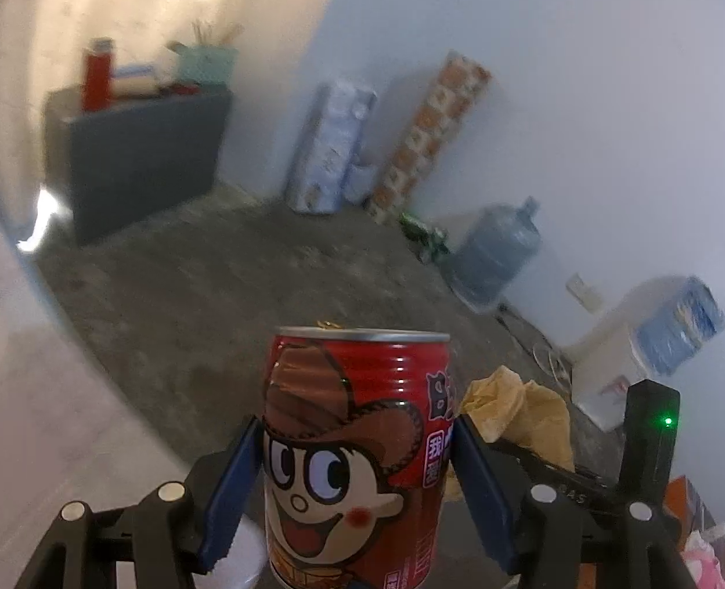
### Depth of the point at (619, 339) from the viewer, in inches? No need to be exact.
48 inches

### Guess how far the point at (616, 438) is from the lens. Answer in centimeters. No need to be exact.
128 centimeters

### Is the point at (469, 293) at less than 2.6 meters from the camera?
yep

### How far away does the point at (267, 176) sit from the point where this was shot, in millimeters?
1242 millimeters

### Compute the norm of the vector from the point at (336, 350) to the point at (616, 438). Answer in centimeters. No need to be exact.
182 centimeters

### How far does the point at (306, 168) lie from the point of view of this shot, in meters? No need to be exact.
1.21 meters

